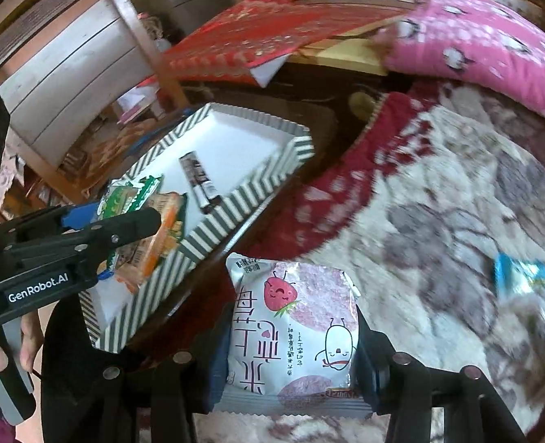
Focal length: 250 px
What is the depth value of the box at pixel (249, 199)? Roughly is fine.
249 millimetres.
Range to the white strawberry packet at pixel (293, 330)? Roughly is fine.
87 millimetres.
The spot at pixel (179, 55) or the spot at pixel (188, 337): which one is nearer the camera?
The spot at pixel (188, 337).
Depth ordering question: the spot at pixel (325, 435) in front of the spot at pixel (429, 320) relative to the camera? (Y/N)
Y.
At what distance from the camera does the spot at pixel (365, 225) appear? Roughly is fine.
215 millimetres.
